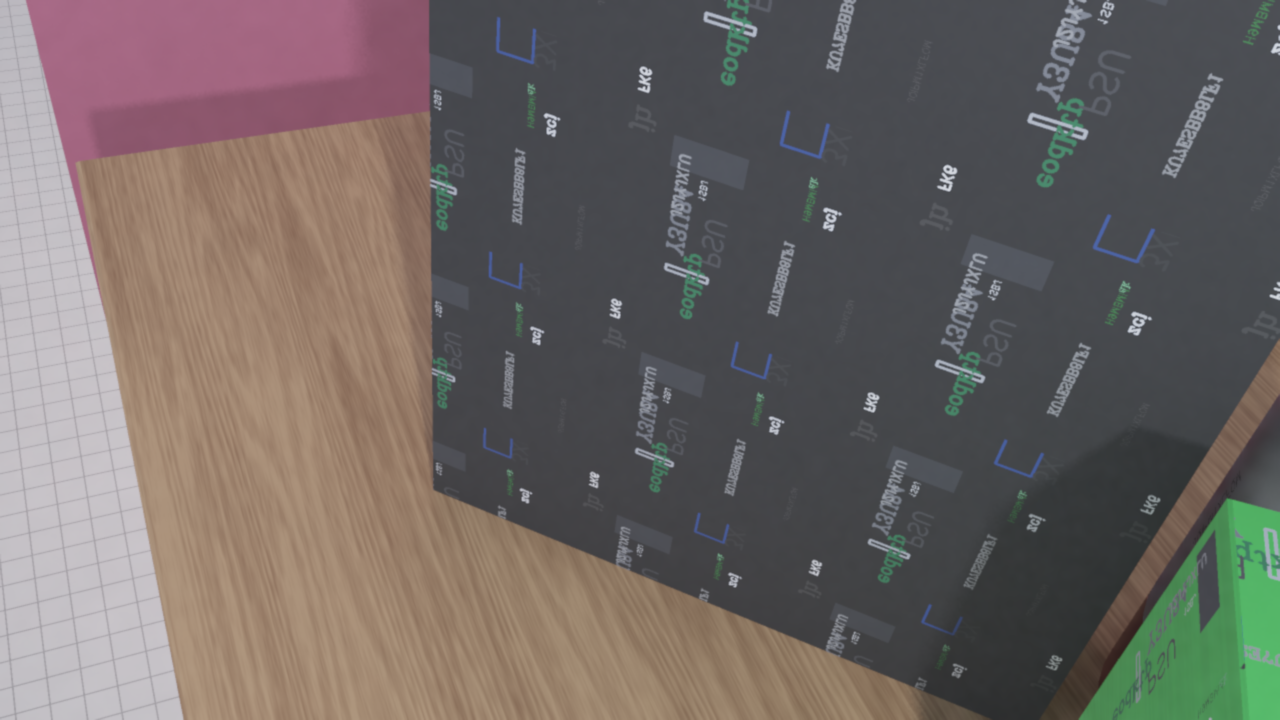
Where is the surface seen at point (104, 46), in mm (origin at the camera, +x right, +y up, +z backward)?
(-304, 178, -741)

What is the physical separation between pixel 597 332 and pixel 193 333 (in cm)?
20.5

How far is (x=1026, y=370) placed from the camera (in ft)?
1.078

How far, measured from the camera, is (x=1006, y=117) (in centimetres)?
28.7

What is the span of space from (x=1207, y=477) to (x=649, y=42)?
321 mm

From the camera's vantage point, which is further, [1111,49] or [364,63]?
[364,63]

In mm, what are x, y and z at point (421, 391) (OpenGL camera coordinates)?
(-83, -12, -499)

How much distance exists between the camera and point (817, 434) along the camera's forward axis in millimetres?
372

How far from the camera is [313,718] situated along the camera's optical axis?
0.399 metres

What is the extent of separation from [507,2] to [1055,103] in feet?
0.432

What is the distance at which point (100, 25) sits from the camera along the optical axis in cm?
73.2

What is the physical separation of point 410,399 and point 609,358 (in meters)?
0.136

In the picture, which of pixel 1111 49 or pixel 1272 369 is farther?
pixel 1272 369

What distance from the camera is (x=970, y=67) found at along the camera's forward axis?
0.283 metres

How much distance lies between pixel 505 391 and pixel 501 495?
0.052m

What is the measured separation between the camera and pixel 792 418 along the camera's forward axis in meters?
0.372

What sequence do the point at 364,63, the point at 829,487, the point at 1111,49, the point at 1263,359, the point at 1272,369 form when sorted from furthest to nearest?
1. the point at 364,63
2. the point at 1272,369
3. the point at 829,487
4. the point at 1263,359
5. the point at 1111,49

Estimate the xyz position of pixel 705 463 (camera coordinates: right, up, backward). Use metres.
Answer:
(0.020, -0.032, -0.399)

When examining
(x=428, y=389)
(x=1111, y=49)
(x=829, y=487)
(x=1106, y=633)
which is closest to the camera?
(x=1111, y=49)

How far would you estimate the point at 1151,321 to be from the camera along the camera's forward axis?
0.305 metres

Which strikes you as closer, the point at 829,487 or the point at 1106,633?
the point at 829,487

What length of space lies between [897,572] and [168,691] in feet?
3.650

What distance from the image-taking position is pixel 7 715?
4.217 feet
